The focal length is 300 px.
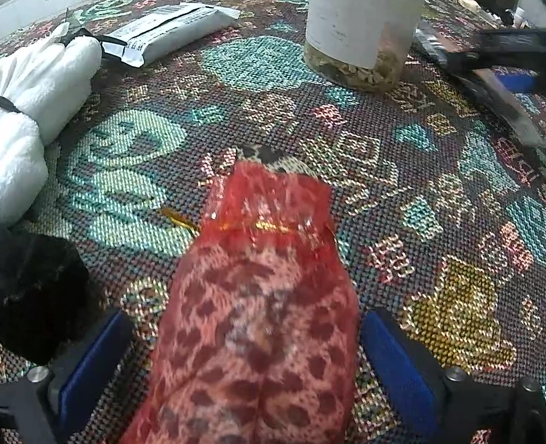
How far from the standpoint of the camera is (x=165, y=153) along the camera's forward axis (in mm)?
158

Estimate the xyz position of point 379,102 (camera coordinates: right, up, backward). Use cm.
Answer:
(7.9, 8.6, -20.0)

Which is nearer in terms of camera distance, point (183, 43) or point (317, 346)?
point (317, 346)

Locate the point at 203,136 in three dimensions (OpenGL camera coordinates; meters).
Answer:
(-0.039, 0.050, -0.168)

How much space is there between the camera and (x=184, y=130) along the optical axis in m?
0.169

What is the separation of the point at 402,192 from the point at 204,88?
0.146 meters

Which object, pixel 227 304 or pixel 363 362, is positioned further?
pixel 363 362

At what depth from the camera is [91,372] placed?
0.071 m

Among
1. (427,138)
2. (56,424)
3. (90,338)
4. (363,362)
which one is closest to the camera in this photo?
(56,424)

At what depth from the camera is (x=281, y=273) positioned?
0.078 m

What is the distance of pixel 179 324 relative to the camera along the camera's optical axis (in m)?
0.075

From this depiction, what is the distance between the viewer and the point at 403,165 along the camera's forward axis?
166 millimetres

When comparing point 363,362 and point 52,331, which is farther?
point 363,362

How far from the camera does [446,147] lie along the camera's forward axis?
0.598 ft

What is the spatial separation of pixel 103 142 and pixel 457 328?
0.219m

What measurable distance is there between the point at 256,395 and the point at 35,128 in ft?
0.528

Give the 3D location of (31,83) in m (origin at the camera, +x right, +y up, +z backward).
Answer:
(-0.133, 0.080, -0.116)

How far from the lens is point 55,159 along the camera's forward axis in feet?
0.501

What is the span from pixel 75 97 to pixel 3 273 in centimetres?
12.9

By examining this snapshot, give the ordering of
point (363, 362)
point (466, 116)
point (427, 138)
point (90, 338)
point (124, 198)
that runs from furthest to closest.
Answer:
point (466, 116) > point (427, 138) > point (124, 198) > point (363, 362) > point (90, 338)

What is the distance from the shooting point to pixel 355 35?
0.170 metres

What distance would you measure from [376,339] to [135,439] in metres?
0.082

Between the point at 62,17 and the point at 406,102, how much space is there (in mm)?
515
